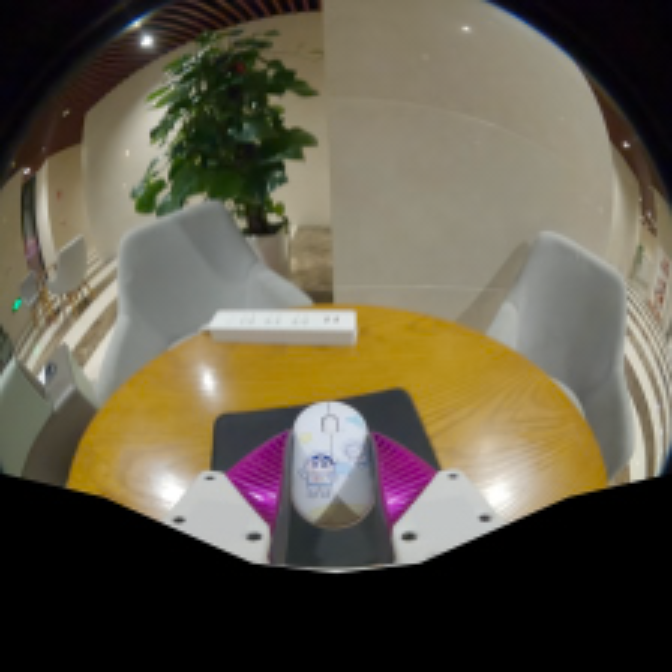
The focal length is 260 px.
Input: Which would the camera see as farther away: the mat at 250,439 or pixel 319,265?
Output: pixel 319,265
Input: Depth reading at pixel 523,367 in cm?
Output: ~34.2 centimeters
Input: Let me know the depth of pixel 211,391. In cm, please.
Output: ~33.0 centimeters
